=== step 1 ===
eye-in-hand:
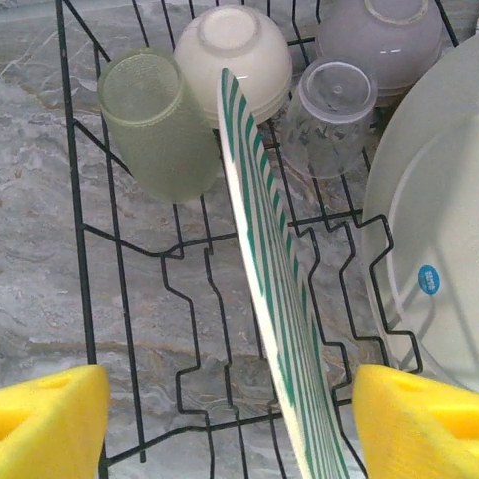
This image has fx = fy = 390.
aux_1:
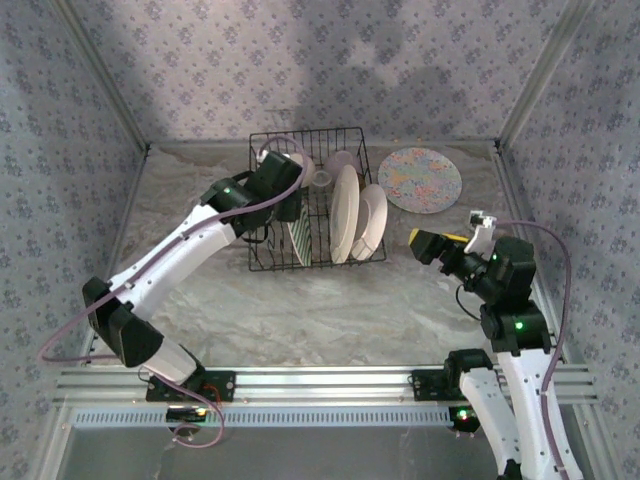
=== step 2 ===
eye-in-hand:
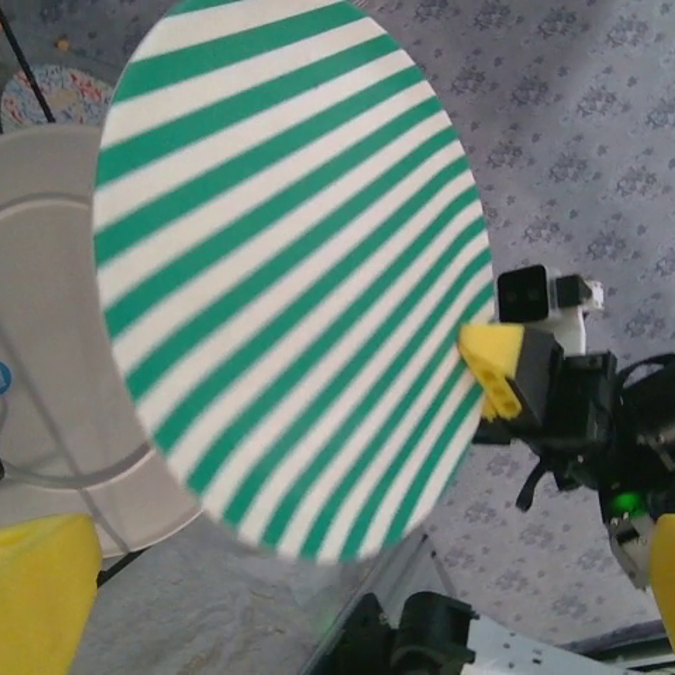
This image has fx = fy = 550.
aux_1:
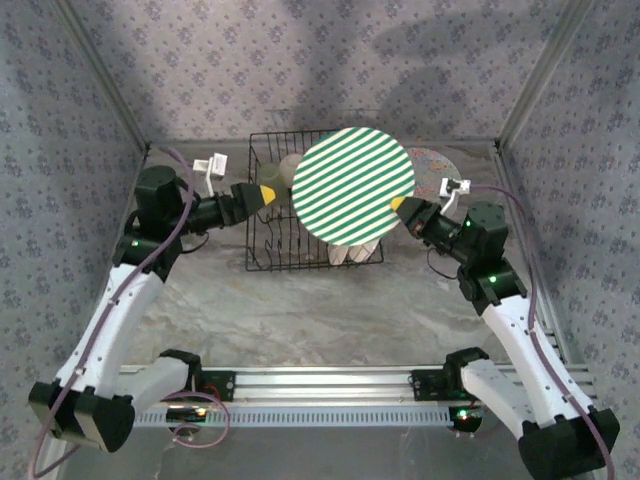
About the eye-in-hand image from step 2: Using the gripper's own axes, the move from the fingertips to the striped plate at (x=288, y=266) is 3.4 cm to the left, 0.2 cm up and 14.4 cm forward.
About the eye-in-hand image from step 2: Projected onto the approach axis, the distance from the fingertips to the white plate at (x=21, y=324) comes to 21.9 cm.
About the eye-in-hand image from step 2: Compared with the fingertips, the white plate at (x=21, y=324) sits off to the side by 20.4 cm to the left.
